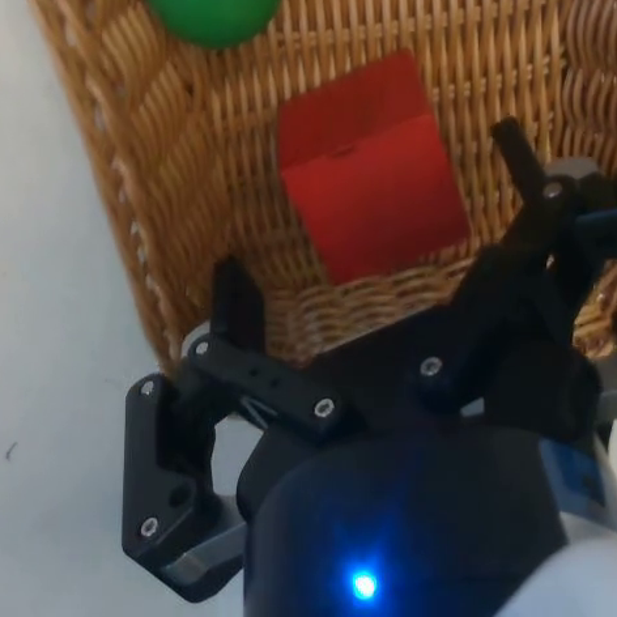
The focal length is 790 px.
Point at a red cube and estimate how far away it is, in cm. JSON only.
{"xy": [371, 167], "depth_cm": 24.2}
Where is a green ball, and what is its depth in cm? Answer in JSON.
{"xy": [213, 9], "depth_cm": 22.8}
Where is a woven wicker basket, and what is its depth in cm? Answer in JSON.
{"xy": [126, 212], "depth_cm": 25.9}
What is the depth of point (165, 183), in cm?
27.1
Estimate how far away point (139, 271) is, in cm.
27.3
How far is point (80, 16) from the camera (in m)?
0.219
